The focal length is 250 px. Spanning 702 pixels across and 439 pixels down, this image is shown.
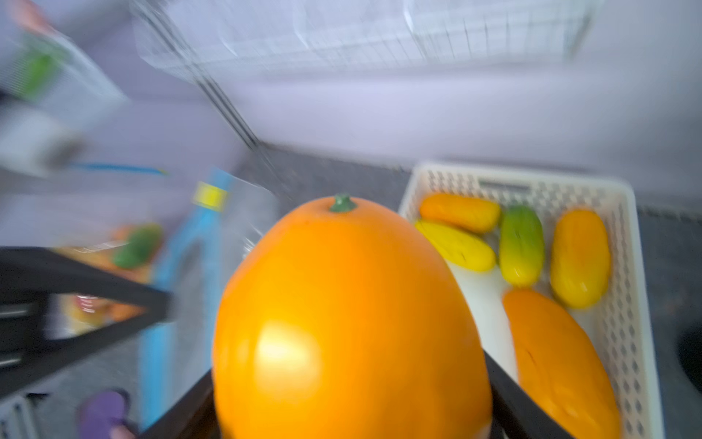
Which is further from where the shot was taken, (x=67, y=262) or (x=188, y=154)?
(x=188, y=154)

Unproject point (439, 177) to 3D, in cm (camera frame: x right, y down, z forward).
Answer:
(13.5, -5.3, 37.8)

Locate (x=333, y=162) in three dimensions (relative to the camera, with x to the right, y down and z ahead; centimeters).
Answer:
(-4.5, -11.6, 60.0)

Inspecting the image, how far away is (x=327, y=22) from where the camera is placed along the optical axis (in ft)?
1.212

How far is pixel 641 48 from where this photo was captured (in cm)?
24.1

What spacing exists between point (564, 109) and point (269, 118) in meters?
0.597

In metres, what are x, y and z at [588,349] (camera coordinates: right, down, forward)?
(0.233, 0.125, 0.242)

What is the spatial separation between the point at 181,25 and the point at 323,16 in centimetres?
37.1

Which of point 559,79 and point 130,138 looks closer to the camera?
point 559,79

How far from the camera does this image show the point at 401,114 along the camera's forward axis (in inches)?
17.22

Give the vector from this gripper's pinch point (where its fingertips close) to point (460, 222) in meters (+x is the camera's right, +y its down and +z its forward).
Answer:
(0.160, -0.039, 0.268)

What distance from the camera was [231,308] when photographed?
0.209 ft

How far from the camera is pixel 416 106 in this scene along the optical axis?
0.411m

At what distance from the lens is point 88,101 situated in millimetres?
395

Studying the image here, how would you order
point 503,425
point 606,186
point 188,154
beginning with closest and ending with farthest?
point 503,425 → point 606,186 → point 188,154

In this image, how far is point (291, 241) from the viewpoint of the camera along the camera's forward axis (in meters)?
0.066

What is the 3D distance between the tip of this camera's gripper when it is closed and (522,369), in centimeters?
25.9

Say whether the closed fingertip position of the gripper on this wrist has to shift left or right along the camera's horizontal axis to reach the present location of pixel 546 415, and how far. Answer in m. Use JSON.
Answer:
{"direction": "right", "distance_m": 0.042}

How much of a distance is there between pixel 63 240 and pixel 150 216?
0.488 feet

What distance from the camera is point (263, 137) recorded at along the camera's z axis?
73.5cm

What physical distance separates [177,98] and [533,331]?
2.699 ft

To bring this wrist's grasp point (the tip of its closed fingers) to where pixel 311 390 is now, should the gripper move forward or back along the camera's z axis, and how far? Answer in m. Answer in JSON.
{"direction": "back", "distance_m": 0.044}

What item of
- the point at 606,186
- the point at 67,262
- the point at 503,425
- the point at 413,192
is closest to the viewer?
the point at 503,425

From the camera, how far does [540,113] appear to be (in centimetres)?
32.9

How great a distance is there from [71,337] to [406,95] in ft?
1.431

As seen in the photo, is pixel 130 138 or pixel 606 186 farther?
pixel 130 138

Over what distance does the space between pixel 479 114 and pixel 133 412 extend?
2.375ft
